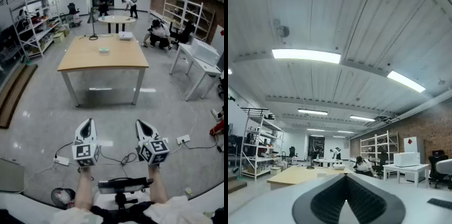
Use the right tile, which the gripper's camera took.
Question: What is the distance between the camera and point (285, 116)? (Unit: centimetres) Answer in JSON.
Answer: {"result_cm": 499.8}

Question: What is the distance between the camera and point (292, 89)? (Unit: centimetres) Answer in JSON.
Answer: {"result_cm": 307.1}

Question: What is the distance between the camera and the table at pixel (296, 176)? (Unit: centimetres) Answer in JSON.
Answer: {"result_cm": 86.5}

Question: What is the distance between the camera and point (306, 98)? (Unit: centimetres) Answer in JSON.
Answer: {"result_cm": 354.2}

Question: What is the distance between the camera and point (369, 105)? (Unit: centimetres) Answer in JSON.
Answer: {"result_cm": 385.1}

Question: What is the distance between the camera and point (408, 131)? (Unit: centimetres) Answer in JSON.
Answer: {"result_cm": 343.5}

